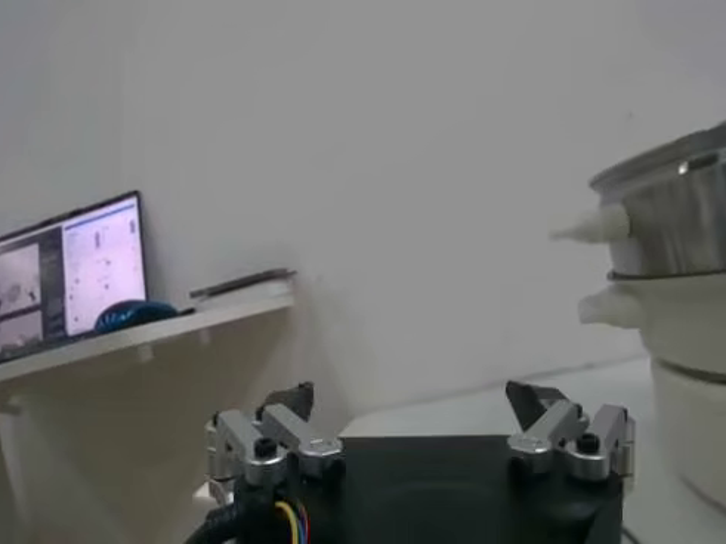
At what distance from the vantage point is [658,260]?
265mm

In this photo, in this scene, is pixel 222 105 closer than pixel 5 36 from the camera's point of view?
Yes

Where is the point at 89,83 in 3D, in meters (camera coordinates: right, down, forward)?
(-0.461, -0.317, 0.838)

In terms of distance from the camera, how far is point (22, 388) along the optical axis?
1.875 feet

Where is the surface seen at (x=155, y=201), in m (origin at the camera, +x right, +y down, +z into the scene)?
(-0.340, -0.115, 0.816)

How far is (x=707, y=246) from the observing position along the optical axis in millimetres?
234

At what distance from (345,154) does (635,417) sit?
1.683 ft

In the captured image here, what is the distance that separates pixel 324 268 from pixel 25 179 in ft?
1.870

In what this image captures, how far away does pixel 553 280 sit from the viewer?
670 mm

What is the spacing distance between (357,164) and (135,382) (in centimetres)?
52.3

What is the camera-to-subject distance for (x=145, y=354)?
51.5cm

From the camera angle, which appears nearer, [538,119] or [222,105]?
[538,119]

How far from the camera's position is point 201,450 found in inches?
31.97

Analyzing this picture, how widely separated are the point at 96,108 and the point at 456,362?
72.4 centimetres

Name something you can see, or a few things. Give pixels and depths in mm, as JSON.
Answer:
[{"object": "laptop", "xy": [64, 272], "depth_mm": 828}]

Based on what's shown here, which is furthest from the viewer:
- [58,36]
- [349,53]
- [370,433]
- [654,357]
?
[58,36]

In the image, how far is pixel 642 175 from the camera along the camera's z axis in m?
0.267

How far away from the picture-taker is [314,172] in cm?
74.7
